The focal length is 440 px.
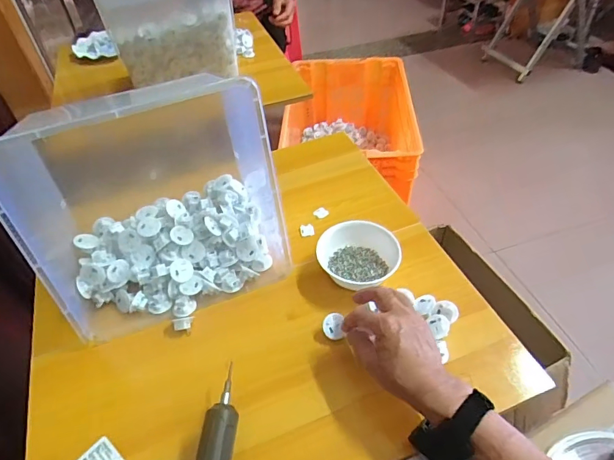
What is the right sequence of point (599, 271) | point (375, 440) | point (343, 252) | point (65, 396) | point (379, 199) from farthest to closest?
point (599, 271)
point (379, 199)
point (343, 252)
point (65, 396)
point (375, 440)

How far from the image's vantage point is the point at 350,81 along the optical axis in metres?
1.47

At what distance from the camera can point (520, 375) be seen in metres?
0.50

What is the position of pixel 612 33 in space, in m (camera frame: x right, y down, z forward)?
(1.310, -0.841, 1.866)

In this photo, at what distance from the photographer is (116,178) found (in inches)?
25.21

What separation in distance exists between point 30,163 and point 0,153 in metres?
0.07

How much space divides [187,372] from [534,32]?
1.93 meters

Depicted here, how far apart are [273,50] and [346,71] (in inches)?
16.38

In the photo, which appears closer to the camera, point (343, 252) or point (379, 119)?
point (343, 252)

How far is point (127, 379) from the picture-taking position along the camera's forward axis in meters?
0.56

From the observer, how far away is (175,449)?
0.50 meters

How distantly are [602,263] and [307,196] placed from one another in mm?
1146

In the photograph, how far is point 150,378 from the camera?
0.56 m

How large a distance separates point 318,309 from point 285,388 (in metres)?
0.12

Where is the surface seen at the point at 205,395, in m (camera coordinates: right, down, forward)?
(-0.125, 0.203, 0.534)

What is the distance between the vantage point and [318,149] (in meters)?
0.82

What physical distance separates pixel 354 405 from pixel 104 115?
0.42m

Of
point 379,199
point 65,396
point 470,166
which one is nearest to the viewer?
point 65,396

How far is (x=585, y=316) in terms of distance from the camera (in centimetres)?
142.3

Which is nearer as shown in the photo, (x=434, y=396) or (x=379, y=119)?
(x=434, y=396)

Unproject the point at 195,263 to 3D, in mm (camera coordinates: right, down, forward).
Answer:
(-161, 48, 629)

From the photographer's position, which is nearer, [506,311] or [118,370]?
[118,370]

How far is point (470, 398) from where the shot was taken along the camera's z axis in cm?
41.7
